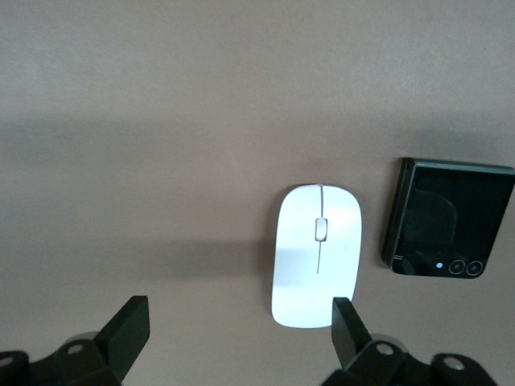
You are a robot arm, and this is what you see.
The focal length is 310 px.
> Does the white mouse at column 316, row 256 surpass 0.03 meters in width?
Yes.
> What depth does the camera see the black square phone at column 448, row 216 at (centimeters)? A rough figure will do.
21 centimeters.
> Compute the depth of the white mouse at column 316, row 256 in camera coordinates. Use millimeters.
205 millimeters.
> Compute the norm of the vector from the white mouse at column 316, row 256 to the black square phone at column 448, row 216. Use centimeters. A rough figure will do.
9 centimeters.
